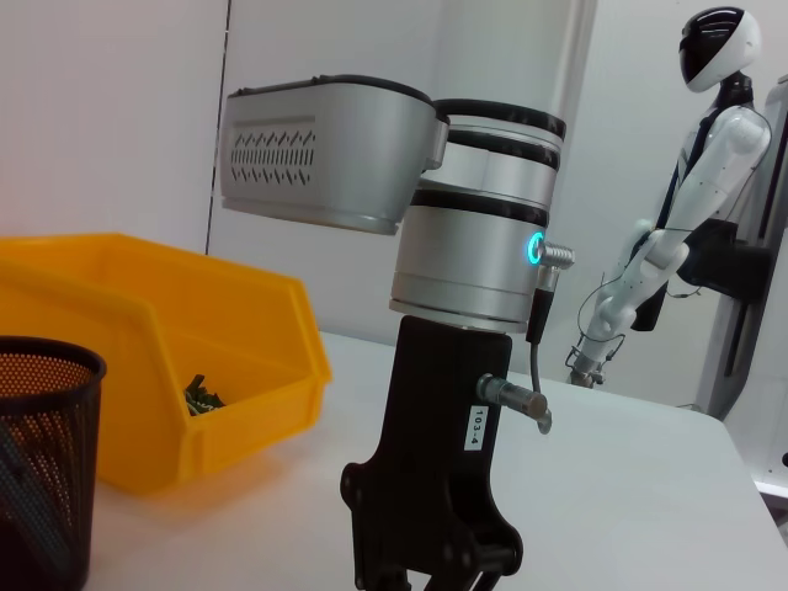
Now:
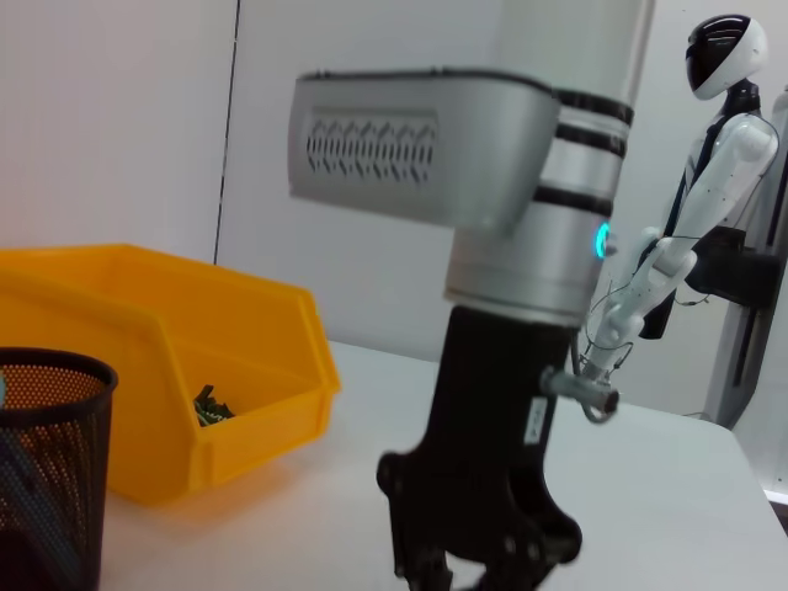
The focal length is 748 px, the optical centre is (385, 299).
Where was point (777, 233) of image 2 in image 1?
[769, 225]
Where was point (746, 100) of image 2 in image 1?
[739, 92]
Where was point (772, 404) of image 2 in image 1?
[763, 396]
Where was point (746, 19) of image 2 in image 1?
[740, 11]
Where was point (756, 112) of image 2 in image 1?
[749, 105]
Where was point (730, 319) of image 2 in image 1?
[722, 311]
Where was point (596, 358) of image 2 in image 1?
[588, 350]
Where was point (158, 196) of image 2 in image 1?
[149, 186]
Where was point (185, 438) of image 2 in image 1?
[175, 428]
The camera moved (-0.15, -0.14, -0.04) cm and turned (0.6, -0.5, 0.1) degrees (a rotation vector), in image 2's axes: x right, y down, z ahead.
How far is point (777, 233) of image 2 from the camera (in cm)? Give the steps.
Same point in image 1: (769, 225)
Lens distortion: small
Without the rotation = (769, 225) rotated by (-0.6, 0.5, -0.1) degrees = (777, 232)
Parallax in y = 232 - 233 = -1 px, too small to triangulate
Depth ≈ 198.1 cm
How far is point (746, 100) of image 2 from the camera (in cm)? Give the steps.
Same point in image 1: (739, 92)
Lens distortion: small
Without the rotation = (739, 92) rotated by (-0.6, 0.5, -0.1) degrees = (746, 99)
Parallax in y = 99 - 100 = -1 px, too small to triangulate
Depth ≈ 184.9 cm
